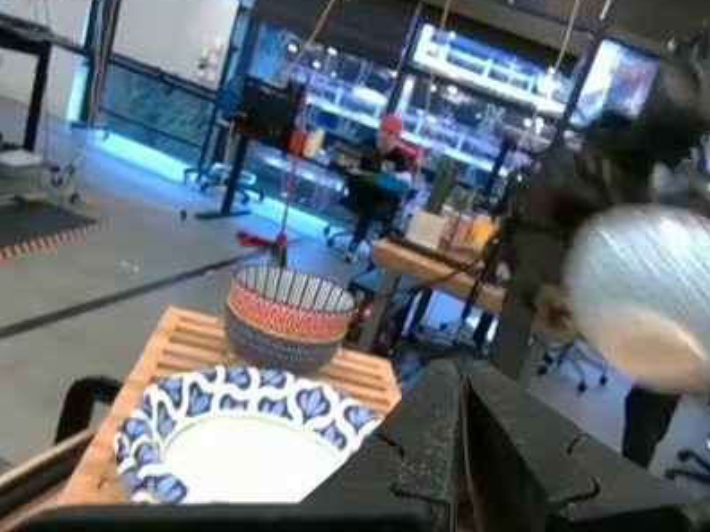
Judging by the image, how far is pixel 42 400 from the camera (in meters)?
2.23

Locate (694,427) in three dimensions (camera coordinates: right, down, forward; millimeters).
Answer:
(2286, 1085, 3656)

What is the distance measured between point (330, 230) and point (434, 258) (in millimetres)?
2938

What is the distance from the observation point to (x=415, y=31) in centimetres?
505.0

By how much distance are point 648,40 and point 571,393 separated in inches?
123.70

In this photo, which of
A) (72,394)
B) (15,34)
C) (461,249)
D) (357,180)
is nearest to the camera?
(72,394)

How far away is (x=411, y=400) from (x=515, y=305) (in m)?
0.42

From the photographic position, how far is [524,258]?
18.48 inches

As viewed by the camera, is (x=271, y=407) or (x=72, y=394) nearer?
(x=271, y=407)

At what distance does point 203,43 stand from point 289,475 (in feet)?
18.45

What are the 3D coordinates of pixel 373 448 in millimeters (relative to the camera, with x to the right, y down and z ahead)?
(2, 22, 70)

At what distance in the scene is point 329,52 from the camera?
16.975 ft

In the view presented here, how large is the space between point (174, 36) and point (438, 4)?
94.36 inches

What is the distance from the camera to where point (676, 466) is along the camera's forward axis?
3.04 metres

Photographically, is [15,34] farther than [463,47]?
No

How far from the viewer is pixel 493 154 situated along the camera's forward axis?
194.40 inches

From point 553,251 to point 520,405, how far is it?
396 mm

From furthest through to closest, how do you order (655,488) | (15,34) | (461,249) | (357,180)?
(357,180)
(15,34)
(461,249)
(655,488)

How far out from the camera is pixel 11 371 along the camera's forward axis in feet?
7.71

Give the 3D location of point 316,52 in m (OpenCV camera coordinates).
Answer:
(-0.323, -1.864, 5.189)

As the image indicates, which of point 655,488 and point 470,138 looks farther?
point 470,138

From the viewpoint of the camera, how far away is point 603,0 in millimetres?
4763

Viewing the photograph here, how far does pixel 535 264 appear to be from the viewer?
18.33 inches
